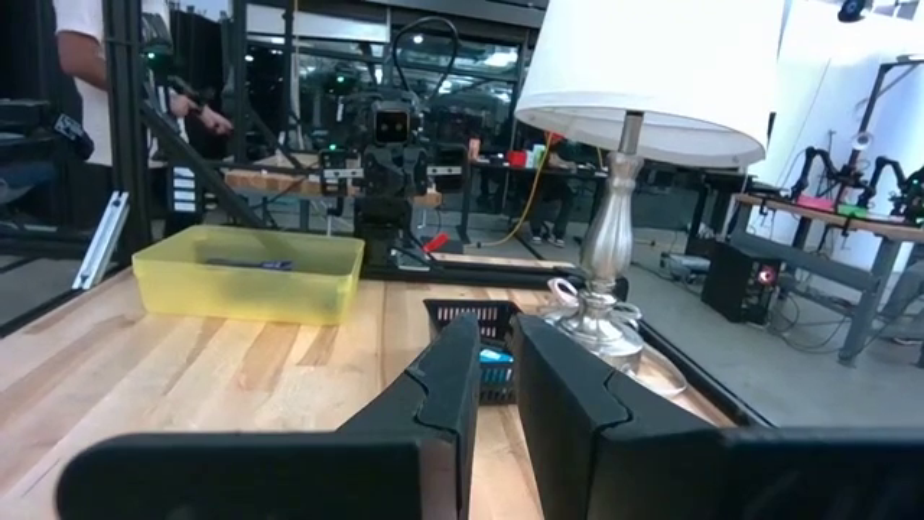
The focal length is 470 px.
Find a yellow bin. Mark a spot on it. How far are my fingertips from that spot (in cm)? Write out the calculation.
Where the fingertips would meet: pixel (505, 336), depth ≈ 10.9 cm
Yellow bin: pixel (191, 283), depth ≈ 53.9 cm
Ahead = object depth - fingertip depth = 53.9 - 10.9 = 43.0 cm
Right of the fingertips ≈ -32.0 cm
Down from the fingertips ≈ 1.3 cm
Distance = sqrt(ahead^2 + right^2 + down^2) = sqrt(43.0^2 + (-32.0)^2 + 1.3^2) = 53.6 cm
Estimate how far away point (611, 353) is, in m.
0.524
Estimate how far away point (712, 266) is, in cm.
332.6
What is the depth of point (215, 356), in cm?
47.8
